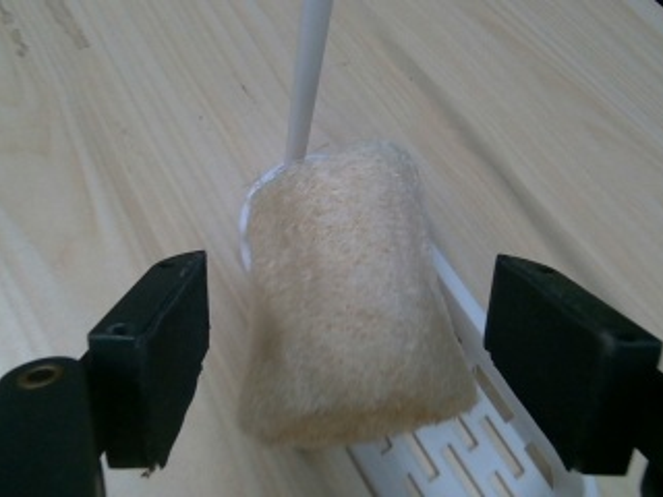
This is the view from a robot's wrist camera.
The surface at [371, 394] lies at roughly 4.2 inches from the camera.
In camera coordinates, the surface at [139, 446] has a depth of 2.6 inches.
Of the surface at [168, 330] and the surface at [415, 110], the more remote from the camera is the surface at [415, 110].
From the lens, the surface at [71, 328] is about 6.2 inches away.
The range from the camera to the surface at [336, 224] is 4.7 inches.
The depth of the surface at [320, 429] is 4.4 inches.
